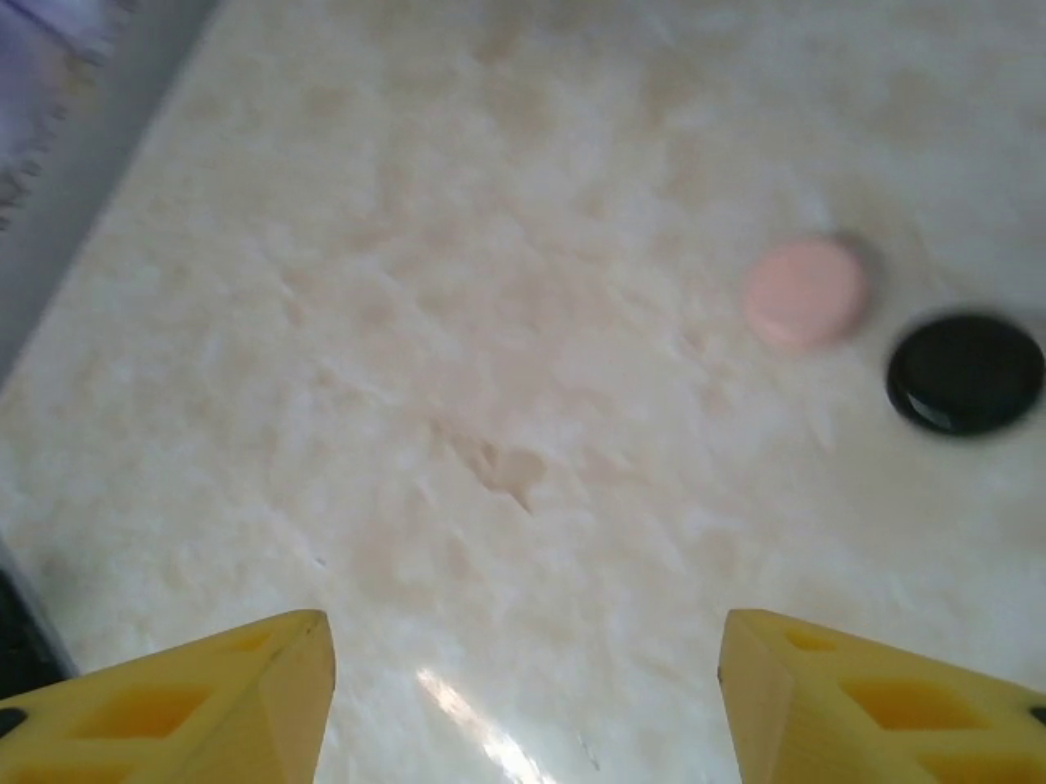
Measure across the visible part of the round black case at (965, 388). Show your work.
True span ≈ 4.6 cm
Edges: (965, 312), (965, 436)
Span in the image = 436 - 312 = 124 px
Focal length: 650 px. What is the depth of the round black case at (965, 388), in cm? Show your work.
Distance = focal length * true span / span in the image = 650 * 4.6 / 124 = 24.1 cm
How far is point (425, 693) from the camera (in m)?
0.311
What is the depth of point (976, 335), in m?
0.228
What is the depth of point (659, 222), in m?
0.321
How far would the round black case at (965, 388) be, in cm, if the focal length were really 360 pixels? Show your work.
Distance = focal length * true span / span in the image = 360 * 4.6 / 124 = 13.4 cm
